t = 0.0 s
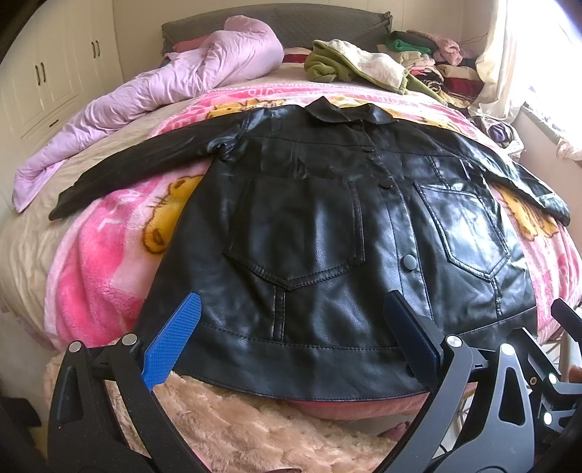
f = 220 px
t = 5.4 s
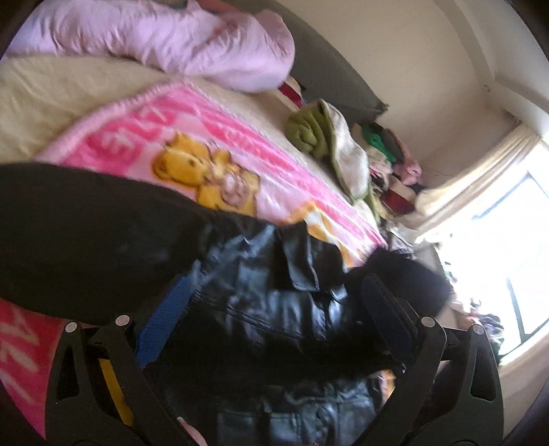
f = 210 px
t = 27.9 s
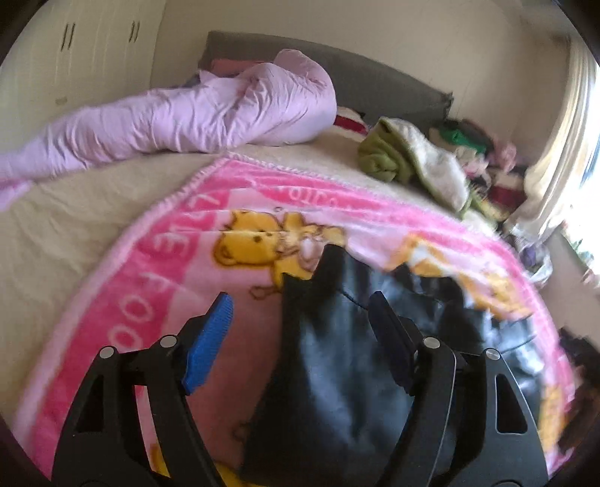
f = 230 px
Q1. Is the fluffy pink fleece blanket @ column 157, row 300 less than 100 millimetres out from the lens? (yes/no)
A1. no

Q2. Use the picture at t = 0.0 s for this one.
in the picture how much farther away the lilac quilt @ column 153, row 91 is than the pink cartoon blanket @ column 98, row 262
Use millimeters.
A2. 396

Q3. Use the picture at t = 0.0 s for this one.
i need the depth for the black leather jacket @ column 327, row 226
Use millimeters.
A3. 215

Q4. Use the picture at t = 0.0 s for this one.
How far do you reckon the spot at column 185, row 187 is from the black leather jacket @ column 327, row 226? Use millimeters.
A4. 205

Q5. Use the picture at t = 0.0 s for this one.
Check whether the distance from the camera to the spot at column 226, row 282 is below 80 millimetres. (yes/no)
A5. no

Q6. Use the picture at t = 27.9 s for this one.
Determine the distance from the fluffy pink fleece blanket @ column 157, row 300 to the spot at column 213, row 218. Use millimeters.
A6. 164

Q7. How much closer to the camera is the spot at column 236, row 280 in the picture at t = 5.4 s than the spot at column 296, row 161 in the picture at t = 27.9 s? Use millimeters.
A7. 430

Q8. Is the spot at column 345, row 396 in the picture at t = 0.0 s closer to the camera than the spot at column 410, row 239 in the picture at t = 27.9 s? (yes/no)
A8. yes

